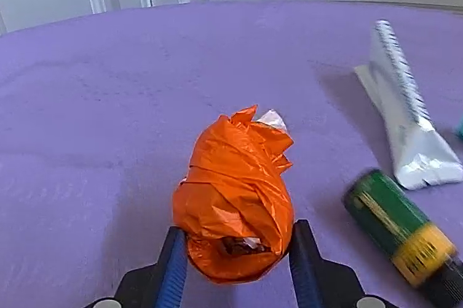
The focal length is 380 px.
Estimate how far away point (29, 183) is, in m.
0.188
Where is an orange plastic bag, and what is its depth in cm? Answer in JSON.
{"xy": [233, 208], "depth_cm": 10.4}
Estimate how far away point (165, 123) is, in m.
0.217
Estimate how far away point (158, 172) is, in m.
0.190
